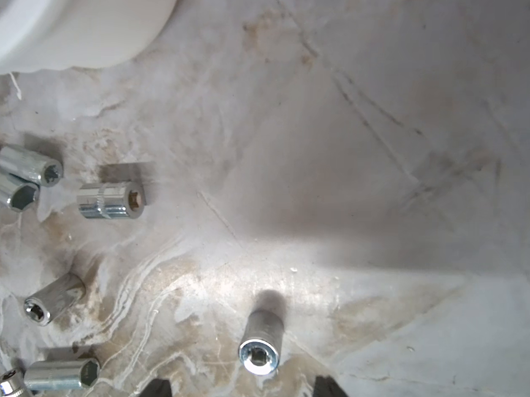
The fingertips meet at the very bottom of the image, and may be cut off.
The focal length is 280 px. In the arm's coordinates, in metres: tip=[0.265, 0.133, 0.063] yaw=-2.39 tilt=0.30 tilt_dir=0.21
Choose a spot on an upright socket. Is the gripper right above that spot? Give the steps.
Upright socket: pixel (259, 343)
Spot straight below the gripper: (271, 310)
Error right in the picture ≈ -0.003 m
Error up in the picture ≈ -0.007 m
Picture right, in the arm's axes = (cos(yaw), sin(yaw)) = (cos(-2.39), sin(-2.39)) = (-0.731, -0.683)
Picture up, in the arm's axes = (-sin(yaw), cos(yaw)) = (0.683, -0.731)
Move = error right × picture right + error up × picture up = -0.003 × (-0.731, -0.683) + (-0.007) × (0.683, -0.731) = (-0.003, 0.007) m
Target = tip + move = (0.265, 0.133) + (-0.003, 0.007) = (0.262, 0.140) m
Length of the move = √((-0.003)² + 0.007²) = 0.008 m
Lined up (within 0.02 m)? 0.008 < 0.02, so yes
